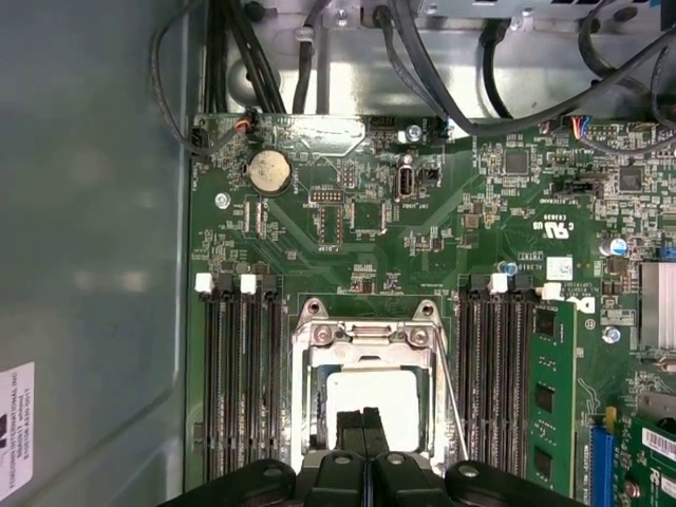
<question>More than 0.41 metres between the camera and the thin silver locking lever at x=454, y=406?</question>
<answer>no</answer>
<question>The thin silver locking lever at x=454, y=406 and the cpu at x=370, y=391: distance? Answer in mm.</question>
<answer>43 millimetres</answer>
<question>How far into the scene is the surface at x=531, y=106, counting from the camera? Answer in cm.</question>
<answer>22.2 centimetres</answer>
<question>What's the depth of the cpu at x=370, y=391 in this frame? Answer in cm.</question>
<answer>19.8 centimetres</answer>
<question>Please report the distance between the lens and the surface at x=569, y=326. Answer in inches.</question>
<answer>7.0 inches</answer>
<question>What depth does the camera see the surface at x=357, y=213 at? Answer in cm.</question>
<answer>20.8 centimetres</answer>
